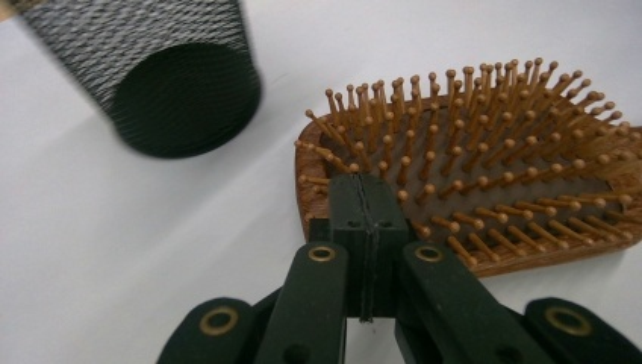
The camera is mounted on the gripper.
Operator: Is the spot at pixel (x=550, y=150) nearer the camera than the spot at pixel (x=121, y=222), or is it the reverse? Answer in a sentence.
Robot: The nearer to the camera, of the spot at pixel (x=550, y=150) and the spot at pixel (x=121, y=222), is the spot at pixel (x=550, y=150).
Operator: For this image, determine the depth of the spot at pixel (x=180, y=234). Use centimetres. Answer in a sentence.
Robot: Measured from the camera, the spot at pixel (x=180, y=234) is 14.1 cm away.
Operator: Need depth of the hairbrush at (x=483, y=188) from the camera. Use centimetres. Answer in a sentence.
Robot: The estimated depth of the hairbrush at (x=483, y=188) from the camera is 10.8 cm.
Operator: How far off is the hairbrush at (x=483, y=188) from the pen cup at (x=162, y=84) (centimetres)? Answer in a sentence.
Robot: Measured point to point, the pen cup at (x=162, y=84) and the hairbrush at (x=483, y=188) are 12.9 cm apart.
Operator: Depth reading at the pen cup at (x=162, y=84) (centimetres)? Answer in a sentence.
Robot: The z-distance from the camera to the pen cup at (x=162, y=84) is 13.4 cm.
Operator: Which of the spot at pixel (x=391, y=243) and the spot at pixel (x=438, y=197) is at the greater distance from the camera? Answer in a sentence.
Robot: Of the spot at pixel (x=391, y=243) and the spot at pixel (x=438, y=197), the one with the larger depth is the spot at pixel (x=438, y=197).
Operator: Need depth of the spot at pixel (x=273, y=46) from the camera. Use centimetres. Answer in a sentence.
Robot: The distance from the camera to the spot at pixel (x=273, y=46) is 20.4 cm.
